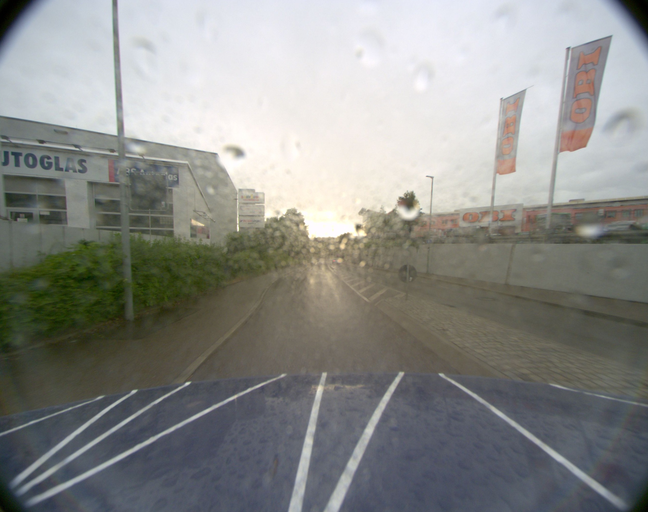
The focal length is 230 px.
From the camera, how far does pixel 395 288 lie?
12.3 metres

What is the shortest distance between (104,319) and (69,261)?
1321 millimetres

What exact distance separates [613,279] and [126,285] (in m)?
14.7

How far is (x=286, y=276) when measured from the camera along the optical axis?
1879cm

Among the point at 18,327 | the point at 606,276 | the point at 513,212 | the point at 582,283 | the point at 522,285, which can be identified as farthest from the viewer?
the point at 513,212

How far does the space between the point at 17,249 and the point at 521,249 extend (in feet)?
55.3

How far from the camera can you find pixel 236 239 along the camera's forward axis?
2169cm

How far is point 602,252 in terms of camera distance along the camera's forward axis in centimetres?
825

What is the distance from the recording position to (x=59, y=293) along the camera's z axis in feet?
12.6

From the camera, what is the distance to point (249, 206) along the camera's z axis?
27.0m

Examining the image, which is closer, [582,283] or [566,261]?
[582,283]

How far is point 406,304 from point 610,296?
24.2ft

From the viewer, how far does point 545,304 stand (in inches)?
306

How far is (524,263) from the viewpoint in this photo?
1113cm

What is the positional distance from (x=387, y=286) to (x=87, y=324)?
11.9 meters

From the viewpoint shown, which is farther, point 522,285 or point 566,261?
point 522,285

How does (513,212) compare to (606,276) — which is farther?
(513,212)

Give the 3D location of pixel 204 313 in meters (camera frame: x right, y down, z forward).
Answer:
(-3.48, 1.58, 6.57)

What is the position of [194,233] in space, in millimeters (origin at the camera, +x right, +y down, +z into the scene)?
(-7597, -1438, 13256)

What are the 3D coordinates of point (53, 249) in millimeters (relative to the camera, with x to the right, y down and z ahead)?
(-5443, -179, 4550)

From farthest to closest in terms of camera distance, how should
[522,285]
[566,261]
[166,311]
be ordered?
[522,285] → [566,261] → [166,311]

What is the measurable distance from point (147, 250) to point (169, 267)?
792 millimetres

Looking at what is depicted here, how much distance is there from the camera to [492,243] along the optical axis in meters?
14.1
